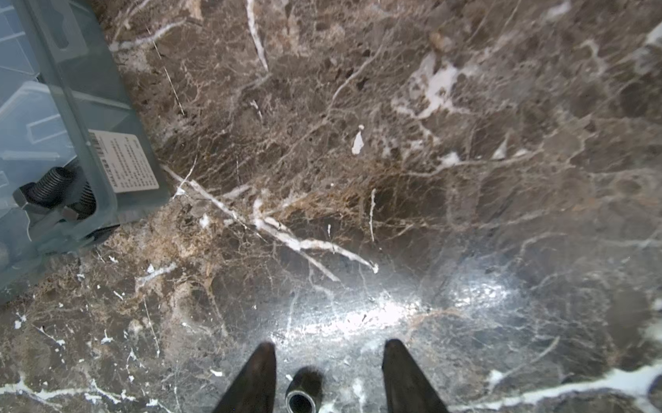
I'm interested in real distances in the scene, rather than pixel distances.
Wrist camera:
The spot at (44, 350) and the spot at (78, 66) are 0.25 metres apart.
From where the picture was taken, the spot at (293, 81) is about 0.15 metres away.
Seen from the camera, of the spot at (388, 23) and the small dark nut at (302, 395) the further one is the small dark nut at (302, 395).
